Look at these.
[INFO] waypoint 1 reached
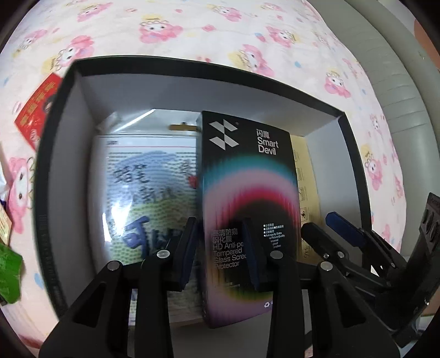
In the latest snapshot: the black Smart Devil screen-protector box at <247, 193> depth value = 13.0 cm
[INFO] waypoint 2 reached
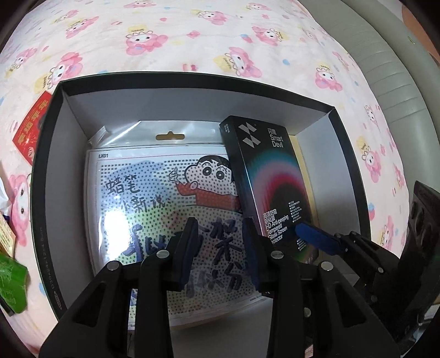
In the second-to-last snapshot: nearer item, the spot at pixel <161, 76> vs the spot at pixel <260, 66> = The spot at pixel <161, 76>
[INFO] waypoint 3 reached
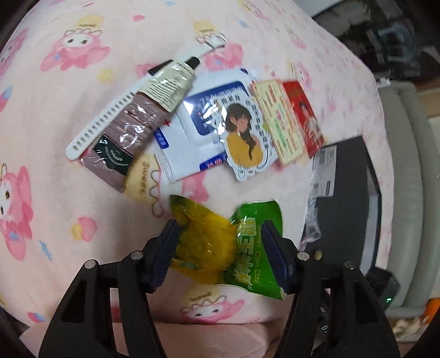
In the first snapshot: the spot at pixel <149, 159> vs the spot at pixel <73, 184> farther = The spot at pixel <149, 159>
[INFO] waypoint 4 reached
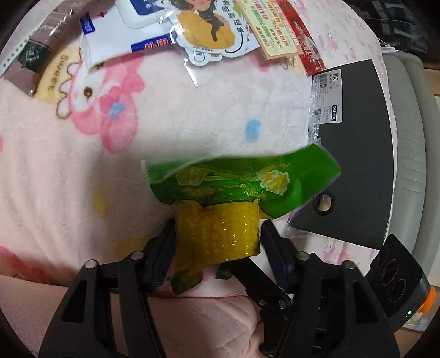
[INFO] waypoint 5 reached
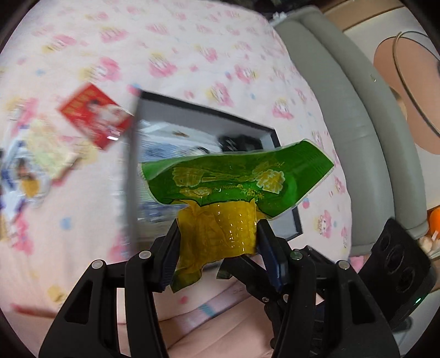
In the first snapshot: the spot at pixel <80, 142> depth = 9.2 cm
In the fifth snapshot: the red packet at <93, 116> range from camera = 22.1 cm
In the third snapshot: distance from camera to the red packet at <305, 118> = 26.3 cm
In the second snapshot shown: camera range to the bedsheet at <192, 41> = 22.7 cm
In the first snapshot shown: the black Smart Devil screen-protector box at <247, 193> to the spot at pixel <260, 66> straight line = 24.8 cm
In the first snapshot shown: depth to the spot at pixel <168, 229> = 12.4 cm
